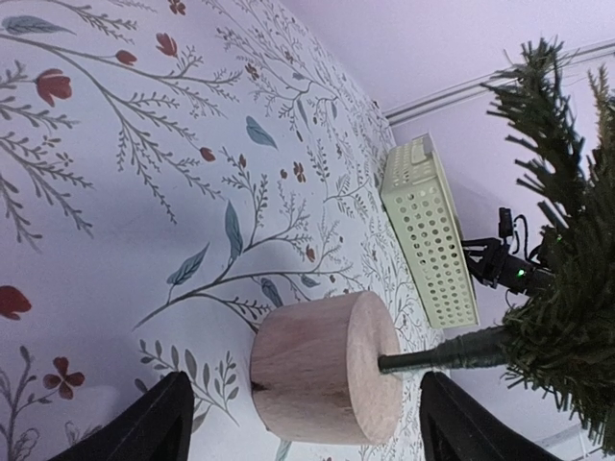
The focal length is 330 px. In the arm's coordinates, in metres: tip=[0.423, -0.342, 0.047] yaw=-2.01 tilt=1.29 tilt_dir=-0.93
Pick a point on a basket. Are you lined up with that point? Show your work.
Basket: at (415, 192)
Where the gripper would land if it went straight down: (208, 390)
Error right in the picture ≈ 0.247 m
Error up in the picture ≈ 0.239 m
Picture right, in the arm's axes = (cos(yaw), sin(yaw)) = (cos(-2.01), sin(-2.01)) = (-0.425, -0.905)
Picture up, in the arm's axes = (-sin(yaw), cos(yaw)) = (0.905, -0.425)
Move = error right · picture right + error up · picture up = 0.247 · (-0.425, -0.905) + 0.239 · (0.905, -0.425) = (0.111, -0.325) m
Target = tip + move = (0.423, -0.342) + (0.111, -0.325) = (0.534, -0.667) m
Distance to move = √(0.111² + (-0.325)²) = 0.343 m
Lined up (within 0.02 m)? 0.343 ≥ 0.02, so no
